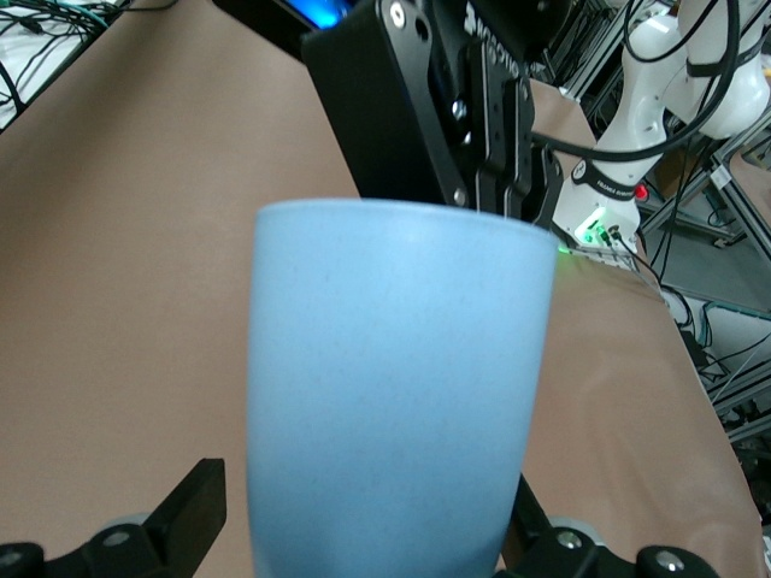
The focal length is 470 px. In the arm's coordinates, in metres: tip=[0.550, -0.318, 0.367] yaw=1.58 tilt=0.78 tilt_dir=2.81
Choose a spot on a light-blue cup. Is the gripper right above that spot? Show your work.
Light-blue cup: at (400, 313)
Spot straight below the gripper: (359, 470)
Offset right in the picture ~ -0.015 m, ignoring height (the point only appears right of the landing spot because of the viewpoint)
Offset up in the picture ~ 0.005 m
Picture right, in the arm's axes = (cos(yaw), sin(yaw)) = (cos(1.58), sin(1.58)) = (-0.009, 1.000)
Picture up, in the arm's axes = (-sin(yaw), cos(yaw)) = (-1.000, -0.009)
Move = offset right * picture right + offset up * picture up = -0.015 * (-0.009, 1.000) + 0.005 * (-1.000, -0.009) = (-0.005, -0.015) m
Goal = tip + move = (0.550, -0.318) + (-0.005, -0.015) = (0.545, -0.333) m
Length of the move = sqrt((-0.005)**2 + (-0.015)**2) = 0.016 m
Lined up (within 0.02 m)? 0.016 < 0.02, so yes
